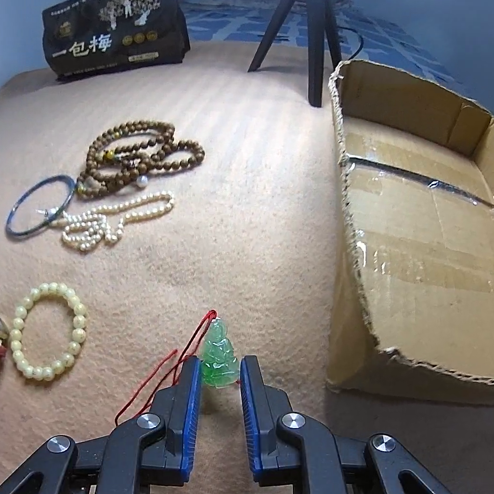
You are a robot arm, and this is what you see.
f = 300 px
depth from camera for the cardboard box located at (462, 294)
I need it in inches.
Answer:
5.3 inches
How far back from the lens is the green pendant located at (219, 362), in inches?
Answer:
4.9 inches
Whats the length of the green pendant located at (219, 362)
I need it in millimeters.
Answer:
31 millimeters
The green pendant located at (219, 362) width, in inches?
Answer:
0.6 inches
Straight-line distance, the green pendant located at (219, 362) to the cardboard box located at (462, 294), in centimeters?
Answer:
15.0 centimeters
